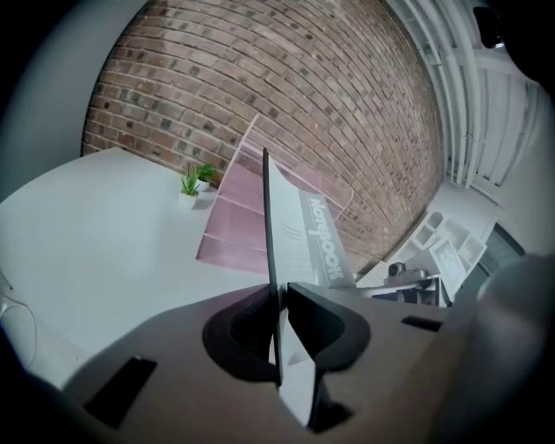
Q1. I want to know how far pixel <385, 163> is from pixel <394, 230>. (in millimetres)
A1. 1102 mm

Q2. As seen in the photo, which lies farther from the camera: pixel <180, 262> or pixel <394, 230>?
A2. Pixel <394, 230>

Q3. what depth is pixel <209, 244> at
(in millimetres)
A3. 285 mm

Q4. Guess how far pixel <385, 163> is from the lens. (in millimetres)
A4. 729 mm

